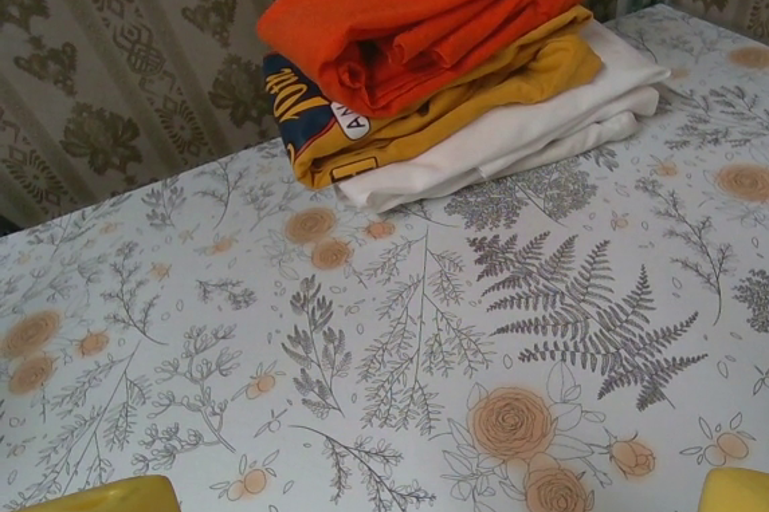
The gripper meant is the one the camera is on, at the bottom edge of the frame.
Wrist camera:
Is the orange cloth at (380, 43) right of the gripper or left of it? left
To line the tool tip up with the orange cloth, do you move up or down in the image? up
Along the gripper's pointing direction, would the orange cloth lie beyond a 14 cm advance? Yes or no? yes
